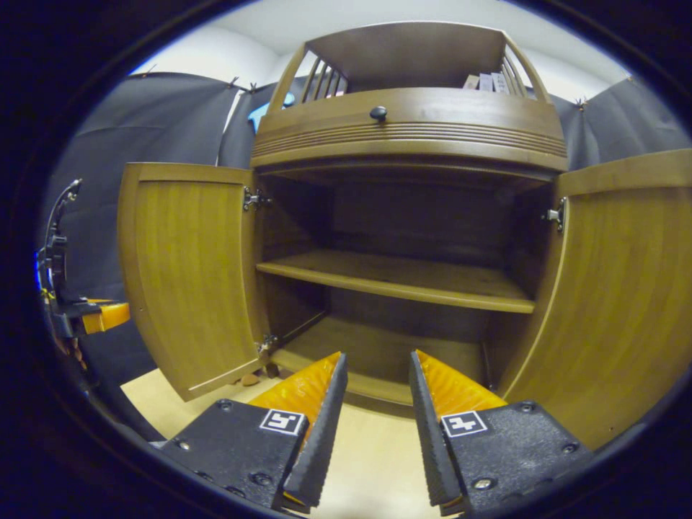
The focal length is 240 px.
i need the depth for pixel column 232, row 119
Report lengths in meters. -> 0.822
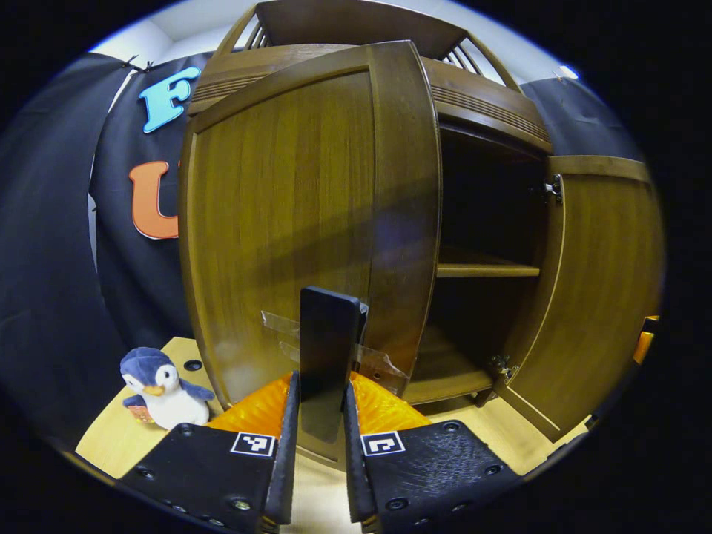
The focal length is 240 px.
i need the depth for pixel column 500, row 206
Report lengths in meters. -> 0.409
